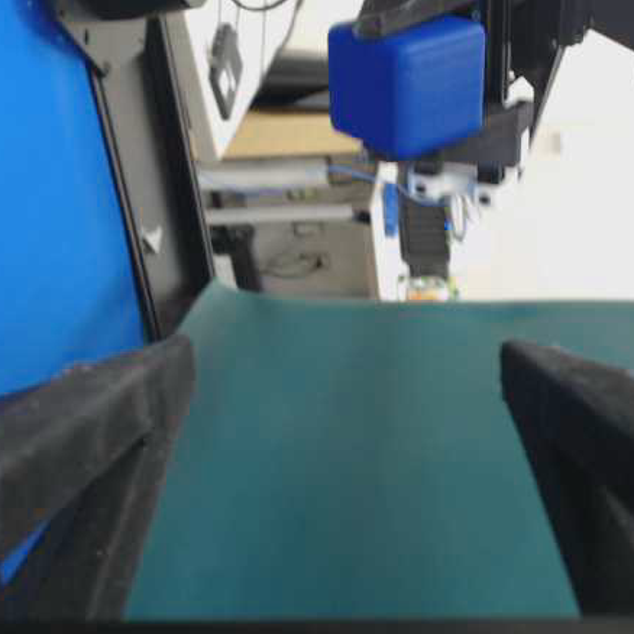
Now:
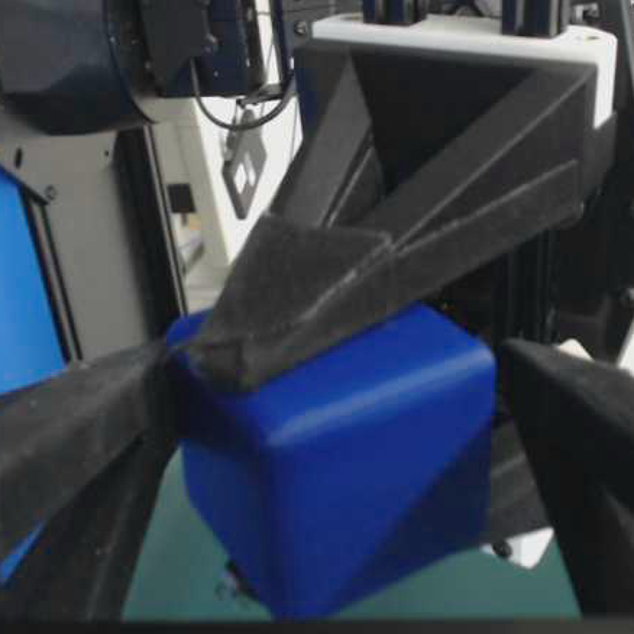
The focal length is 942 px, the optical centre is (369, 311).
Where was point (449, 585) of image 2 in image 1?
[430, 375]
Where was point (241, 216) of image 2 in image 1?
[225, 117]
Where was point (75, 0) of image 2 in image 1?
out of view
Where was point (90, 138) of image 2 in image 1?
[129, 27]
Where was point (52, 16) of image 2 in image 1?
out of view
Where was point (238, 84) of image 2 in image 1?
out of view
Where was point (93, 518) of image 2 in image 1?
on the gripper
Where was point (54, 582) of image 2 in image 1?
on the gripper
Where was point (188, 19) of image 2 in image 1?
out of view
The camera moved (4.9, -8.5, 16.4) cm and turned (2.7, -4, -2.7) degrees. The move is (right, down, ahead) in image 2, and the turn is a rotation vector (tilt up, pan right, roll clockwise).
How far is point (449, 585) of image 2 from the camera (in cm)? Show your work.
In image 1: (430, 375)
Lens distortion: small
Without the rotation = (430, 375) rotated by (-2.7, 4, 2.7) degrees = (493, 425)
Parallax in y = 425 - 585 = -160 px
Pixels from centre = 425 - 311 = 114 px
Depth = (focal length * move down - pixels from centre * move ahead) / parallax = (942 * (-8.5) - 114 * 16.4) / (-160) = (-8007 - 1869.6) / (-160) = -9876.6 / (-160) = 61.7 cm
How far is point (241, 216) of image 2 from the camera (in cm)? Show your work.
In image 1: (225, 117)
Lens distortion: small
Without the rotation = (225, 117) rotated by (-2.7, 4, 2.7) degrees = (301, 159)
Parallax in x = 301 - 241 = 60 px
Pixels from centre = 301 - 369 = -68 px
Depth = (focal length * move right - pixels from centre * move ahead) / parallax = (942 * 4.9 - (-68) * 16.4) / 60 = (4615.8 - (-1115.2)) / 60 = 5731 / 60 = 95.5 cm
